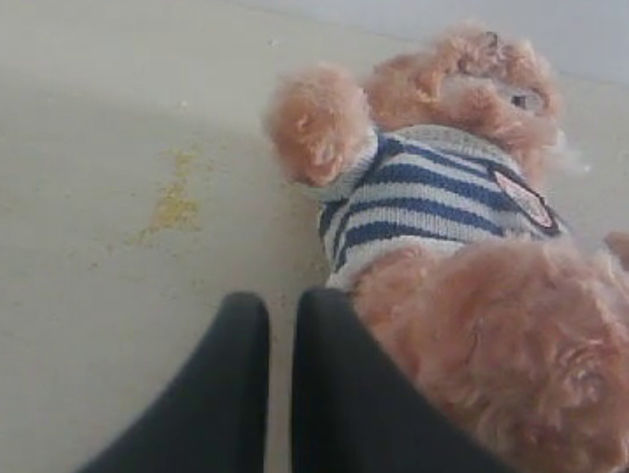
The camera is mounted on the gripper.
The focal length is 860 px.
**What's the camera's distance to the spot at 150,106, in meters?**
Around 0.517 meters.

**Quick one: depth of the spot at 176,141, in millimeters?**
Approximately 492 millimeters.

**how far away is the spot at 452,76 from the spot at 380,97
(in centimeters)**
Around 3.9 centimeters.

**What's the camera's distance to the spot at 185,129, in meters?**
Looks like 0.505 meters.

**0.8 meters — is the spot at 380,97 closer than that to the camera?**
yes

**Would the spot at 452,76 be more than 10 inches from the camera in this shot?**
yes

